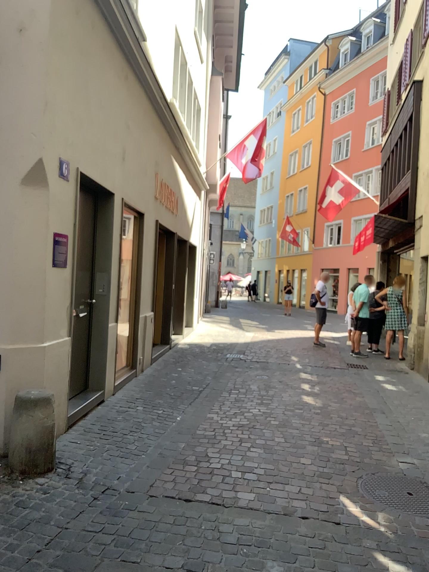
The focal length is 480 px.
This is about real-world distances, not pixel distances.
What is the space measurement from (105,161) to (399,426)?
4111 mm

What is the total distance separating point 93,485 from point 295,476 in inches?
57.5

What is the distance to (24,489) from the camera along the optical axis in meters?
3.10

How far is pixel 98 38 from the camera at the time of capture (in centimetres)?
461

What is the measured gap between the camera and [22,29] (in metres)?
3.57

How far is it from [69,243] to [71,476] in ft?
6.16

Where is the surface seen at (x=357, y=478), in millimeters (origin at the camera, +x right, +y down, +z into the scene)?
(1079, 1472, 3639)

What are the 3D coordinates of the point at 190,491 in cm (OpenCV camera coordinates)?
(-17, 139, 322)

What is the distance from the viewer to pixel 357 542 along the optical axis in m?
2.71

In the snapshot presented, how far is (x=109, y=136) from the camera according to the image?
4.99 m

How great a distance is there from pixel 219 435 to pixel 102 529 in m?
1.83

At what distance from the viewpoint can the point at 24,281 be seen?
3.66 m

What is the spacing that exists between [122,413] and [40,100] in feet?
9.92

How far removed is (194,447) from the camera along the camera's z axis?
4.07 m

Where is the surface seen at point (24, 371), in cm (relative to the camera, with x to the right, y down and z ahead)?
(-146, 66, 366)

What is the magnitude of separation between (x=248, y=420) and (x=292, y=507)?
1.86 metres

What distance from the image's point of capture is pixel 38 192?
370cm

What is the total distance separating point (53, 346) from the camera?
393 centimetres
